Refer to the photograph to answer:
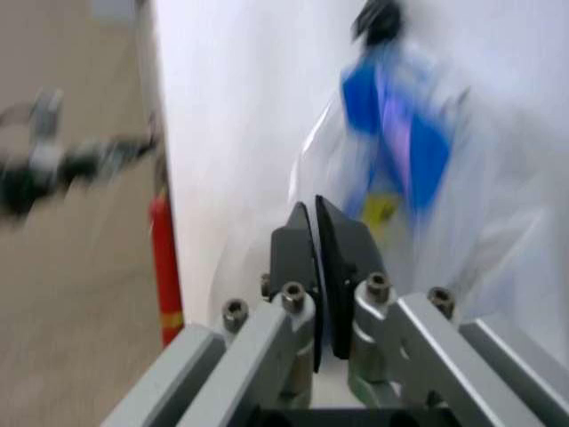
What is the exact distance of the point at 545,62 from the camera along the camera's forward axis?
0.933 feet

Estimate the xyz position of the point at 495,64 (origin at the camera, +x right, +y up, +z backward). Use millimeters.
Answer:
(233, 124, -311)

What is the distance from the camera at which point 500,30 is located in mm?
307

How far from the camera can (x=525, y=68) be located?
295 millimetres

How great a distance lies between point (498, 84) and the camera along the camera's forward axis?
0.311 metres

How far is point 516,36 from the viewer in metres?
0.298

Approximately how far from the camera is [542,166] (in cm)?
29.1

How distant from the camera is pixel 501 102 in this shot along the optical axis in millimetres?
309

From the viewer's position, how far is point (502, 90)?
1.011 feet

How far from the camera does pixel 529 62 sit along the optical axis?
0.961ft
